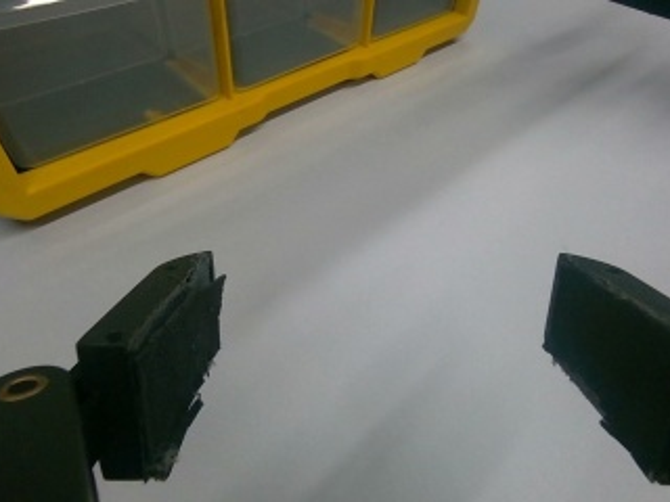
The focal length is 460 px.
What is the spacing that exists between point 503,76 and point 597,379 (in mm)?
352

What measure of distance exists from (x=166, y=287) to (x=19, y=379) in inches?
0.99

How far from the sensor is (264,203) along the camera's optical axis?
0.841 feet

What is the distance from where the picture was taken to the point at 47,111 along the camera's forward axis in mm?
215

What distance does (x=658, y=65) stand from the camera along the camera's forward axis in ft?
1.351

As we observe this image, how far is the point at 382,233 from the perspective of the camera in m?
0.248

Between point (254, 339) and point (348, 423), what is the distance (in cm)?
5.4

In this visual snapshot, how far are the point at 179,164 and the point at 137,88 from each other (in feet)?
0.153

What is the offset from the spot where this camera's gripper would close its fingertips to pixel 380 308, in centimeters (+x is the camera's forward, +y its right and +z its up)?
(10.2, 1.0, -2.0)

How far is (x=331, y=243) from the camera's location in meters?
0.240

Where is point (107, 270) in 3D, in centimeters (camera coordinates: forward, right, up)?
(21.9, -10.8, -1.0)

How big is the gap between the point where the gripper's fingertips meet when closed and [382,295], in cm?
10.9

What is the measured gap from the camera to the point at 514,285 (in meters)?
0.230

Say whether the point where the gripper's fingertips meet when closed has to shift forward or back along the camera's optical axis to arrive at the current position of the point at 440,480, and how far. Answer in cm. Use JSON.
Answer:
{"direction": "forward", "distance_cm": 5.2}

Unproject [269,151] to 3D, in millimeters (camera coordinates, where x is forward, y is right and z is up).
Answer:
(288, -41, 63)

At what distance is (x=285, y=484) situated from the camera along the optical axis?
0.161m

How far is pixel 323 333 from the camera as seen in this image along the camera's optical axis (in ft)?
0.670

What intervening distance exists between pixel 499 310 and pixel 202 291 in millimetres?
168

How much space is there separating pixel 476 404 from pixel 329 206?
0.131 m

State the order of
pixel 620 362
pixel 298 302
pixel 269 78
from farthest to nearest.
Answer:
1. pixel 269 78
2. pixel 298 302
3. pixel 620 362

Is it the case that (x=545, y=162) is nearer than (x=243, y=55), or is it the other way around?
(x=243, y=55)

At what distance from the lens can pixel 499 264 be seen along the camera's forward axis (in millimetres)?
238

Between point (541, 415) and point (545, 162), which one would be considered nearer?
point (541, 415)

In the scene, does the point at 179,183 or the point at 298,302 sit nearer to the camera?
the point at 298,302

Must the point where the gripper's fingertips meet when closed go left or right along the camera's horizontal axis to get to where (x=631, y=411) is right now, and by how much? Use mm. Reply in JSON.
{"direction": "right", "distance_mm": 38}

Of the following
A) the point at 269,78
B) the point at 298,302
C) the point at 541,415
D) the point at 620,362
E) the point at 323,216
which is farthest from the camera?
the point at 269,78

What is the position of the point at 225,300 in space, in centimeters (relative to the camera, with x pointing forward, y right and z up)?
(21.2, -5.1, -2.3)
